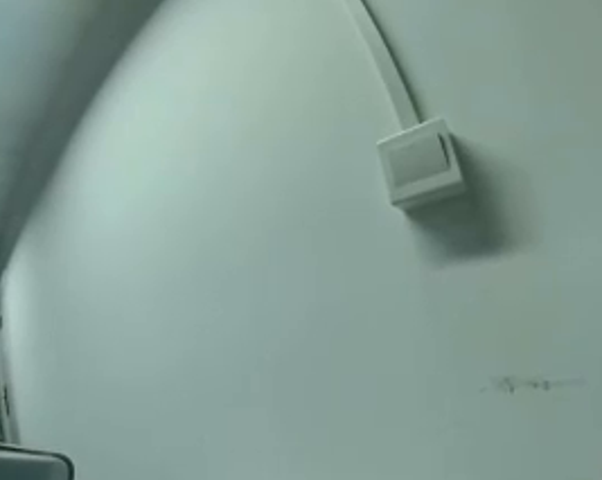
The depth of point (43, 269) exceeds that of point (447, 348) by 1001 millimeters.
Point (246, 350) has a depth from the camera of 598 millimeters.
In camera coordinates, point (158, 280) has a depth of 794 millimeters.
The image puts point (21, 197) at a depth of 1945 millimeters.
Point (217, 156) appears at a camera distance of 734 millimeters.
